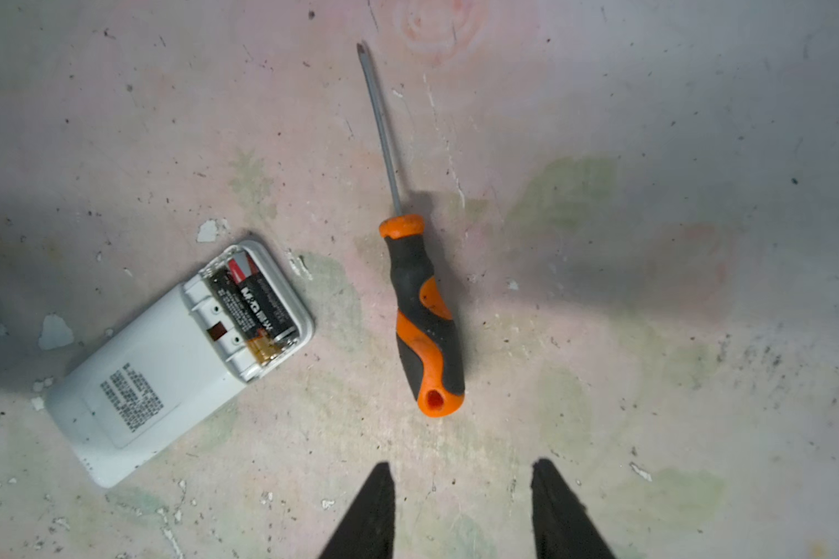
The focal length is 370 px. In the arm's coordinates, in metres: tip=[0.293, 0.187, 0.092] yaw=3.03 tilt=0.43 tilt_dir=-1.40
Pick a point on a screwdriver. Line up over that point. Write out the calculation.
Screwdriver: at (429, 344)
Where the gripper would land: (476, 374)
Gap right in the image: about -0.017 m
Gap up in the image: about 0.019 m
Image right, in the arm's axes = (cos(yaw), sin(yaw)) = (cos(3.03), sin(3.03)) = (-0.994, 0.111)
Image up, in the arm's axes = (-sin(yaw), cos(yaw)) = (-0.111, -0.994)
Move = gap right * image right + gap up * image up = -0.017 * (-0.994, 0.111) + 0.019 * (-0.111, -0.994) = (0.015, -0.021) m
Target = tip + move = (0.293, 0.187) + (0.015, -0.021) = (0.308, 0.166) m
Distance to move = sqrt(0.015^2 + (-0.021)^2) = 0.026 m
Already lined up (within 0.02 m)? 0.026 >= 0.02, so no
